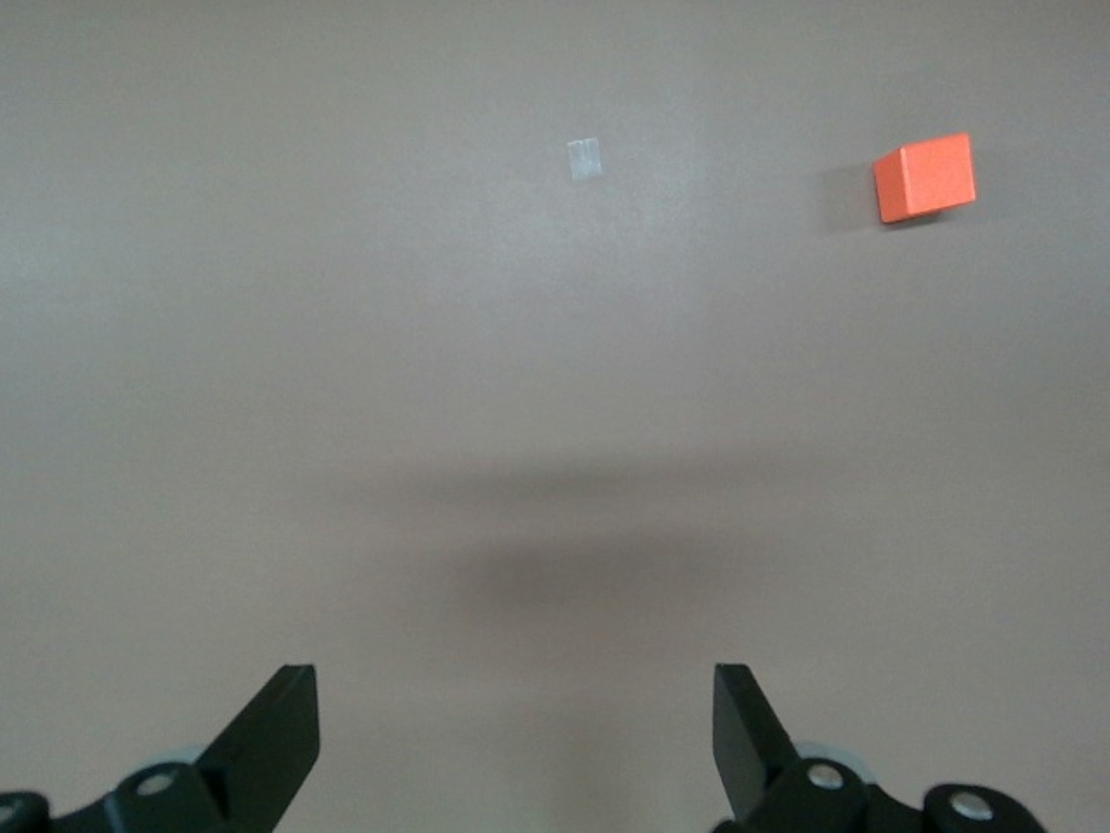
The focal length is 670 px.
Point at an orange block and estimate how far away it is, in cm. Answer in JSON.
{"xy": [927, 177], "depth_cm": 48.6}
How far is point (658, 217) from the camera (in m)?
0.541
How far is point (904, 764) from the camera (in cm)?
60.1
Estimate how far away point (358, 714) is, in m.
0.617
